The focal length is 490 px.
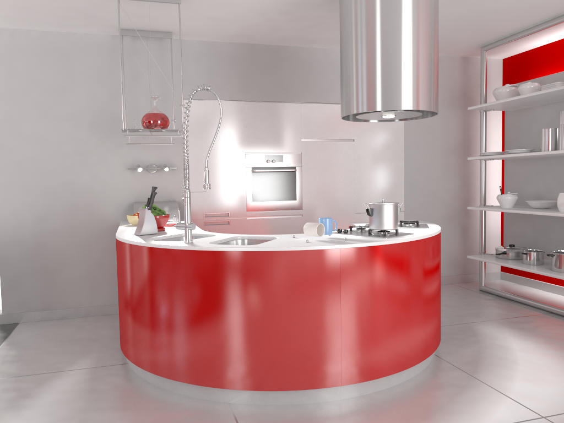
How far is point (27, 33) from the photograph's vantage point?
4.30 m

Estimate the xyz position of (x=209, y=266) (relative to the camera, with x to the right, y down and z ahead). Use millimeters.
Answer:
(-398, 299, 2665)

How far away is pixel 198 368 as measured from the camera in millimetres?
2732

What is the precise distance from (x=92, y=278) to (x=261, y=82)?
98.8 inches

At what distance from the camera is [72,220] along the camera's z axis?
14.7 ft

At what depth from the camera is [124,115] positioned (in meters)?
4.38

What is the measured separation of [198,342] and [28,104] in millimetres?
2926

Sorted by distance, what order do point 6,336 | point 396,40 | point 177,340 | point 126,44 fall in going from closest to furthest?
point 177,340, point 396,40, point 6,336, point 126,44

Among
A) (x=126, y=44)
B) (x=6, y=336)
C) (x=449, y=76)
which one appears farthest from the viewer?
(x=449, y=76)

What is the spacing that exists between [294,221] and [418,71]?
2.41 meters

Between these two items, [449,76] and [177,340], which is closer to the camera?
[177,340]

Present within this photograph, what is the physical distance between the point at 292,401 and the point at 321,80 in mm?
3423

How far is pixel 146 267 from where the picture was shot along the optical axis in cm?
289

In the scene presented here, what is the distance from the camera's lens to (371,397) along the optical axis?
276cm

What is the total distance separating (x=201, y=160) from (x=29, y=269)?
184 cm

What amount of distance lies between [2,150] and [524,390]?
14.5 ft

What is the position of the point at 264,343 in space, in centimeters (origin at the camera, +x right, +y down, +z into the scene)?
(-10, 71, 263)

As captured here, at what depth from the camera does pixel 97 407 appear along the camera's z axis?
2704 mm

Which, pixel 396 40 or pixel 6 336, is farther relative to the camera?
pixel 6 336

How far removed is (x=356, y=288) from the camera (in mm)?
2692

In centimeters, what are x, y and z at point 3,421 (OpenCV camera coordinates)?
(-146, 110, 257)

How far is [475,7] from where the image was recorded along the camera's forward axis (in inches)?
156

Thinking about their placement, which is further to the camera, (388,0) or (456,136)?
(456,136)
